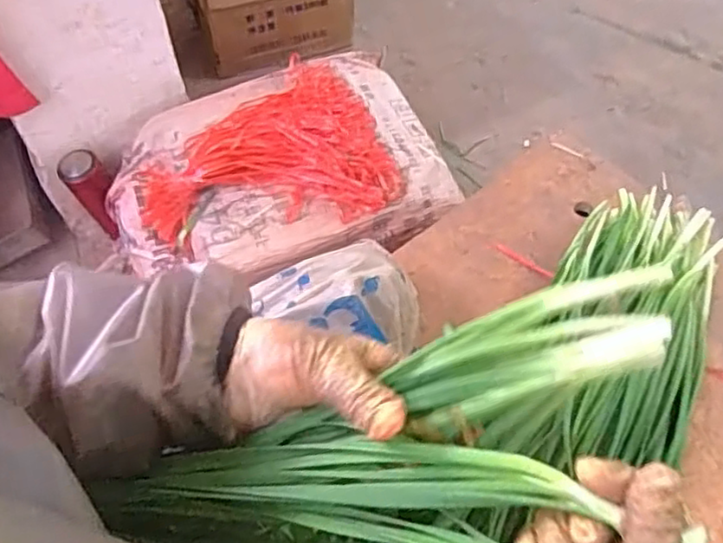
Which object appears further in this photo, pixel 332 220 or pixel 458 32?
pixel 458 32

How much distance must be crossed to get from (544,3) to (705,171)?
57.2 cm

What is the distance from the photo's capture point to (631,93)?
134.3cm

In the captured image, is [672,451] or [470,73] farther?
[470,73]

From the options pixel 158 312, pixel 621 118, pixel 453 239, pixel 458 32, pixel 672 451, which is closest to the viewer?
pixel 158 312

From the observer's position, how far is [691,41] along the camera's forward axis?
1.469m

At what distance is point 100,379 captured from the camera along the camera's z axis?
1.032 feet

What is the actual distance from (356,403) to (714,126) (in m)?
1.259

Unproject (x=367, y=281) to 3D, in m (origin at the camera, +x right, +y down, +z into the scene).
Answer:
(0.005, 0.007, 0.526)

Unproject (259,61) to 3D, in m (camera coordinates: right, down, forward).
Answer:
(-0.220, -0.453, 1.397)

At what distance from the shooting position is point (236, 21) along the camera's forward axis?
1.308 meters

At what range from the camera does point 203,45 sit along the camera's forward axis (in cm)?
142.3

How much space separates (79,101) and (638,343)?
3.048 ft

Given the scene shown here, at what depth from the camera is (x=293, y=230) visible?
0.938 meters

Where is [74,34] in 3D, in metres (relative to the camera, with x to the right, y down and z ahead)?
(-0.402, -0.332, 0.910)

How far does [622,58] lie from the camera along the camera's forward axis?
1.407 m

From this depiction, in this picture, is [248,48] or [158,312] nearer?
[158,312]

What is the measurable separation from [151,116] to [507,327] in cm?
88.2

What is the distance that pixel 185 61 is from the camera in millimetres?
1428

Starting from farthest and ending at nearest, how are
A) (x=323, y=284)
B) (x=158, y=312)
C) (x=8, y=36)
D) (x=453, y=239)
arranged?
(x=8, y=36) → (x=453, y=239) → (x=323, y=284) → (x=158, y=312)

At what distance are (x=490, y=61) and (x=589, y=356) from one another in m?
1.230

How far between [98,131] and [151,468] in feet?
2.706

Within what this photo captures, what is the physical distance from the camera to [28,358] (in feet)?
1.103
